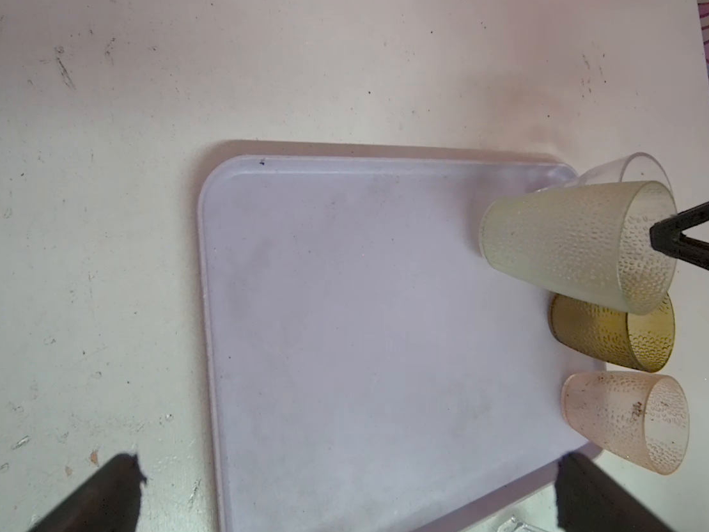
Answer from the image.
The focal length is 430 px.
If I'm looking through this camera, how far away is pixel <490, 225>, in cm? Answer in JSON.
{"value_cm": 35.4}
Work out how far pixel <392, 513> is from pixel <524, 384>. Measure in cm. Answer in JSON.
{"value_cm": 16.1}
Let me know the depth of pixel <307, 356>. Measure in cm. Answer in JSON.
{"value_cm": 29.2}
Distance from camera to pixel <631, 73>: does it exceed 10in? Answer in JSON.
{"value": true}
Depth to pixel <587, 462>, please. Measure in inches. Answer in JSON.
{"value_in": 3.6}
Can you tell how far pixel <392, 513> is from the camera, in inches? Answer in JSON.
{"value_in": 12.7}
